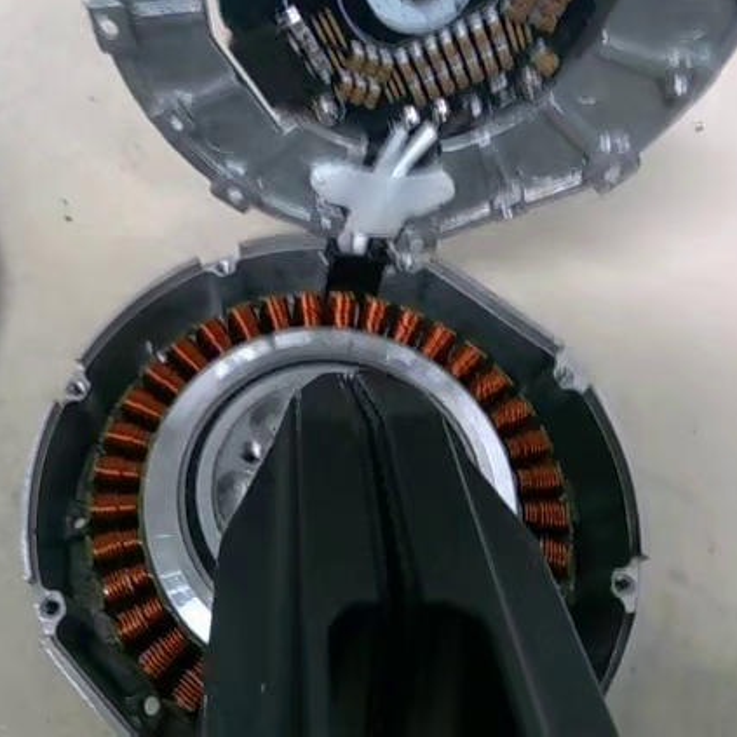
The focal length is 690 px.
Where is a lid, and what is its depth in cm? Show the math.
Pixel: (408, 74)
Opposite edges: (126, 80), (713, 80)
Span in pixels = 713 - 126 = 587 px
Physical span ≈ 9.0 cm
Distance = focal length * physical span / span in pixels = 690 * 9.0 / 587 = 10.6 cm
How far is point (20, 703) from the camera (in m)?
0.11
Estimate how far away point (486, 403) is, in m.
0.12
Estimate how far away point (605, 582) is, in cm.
10.4
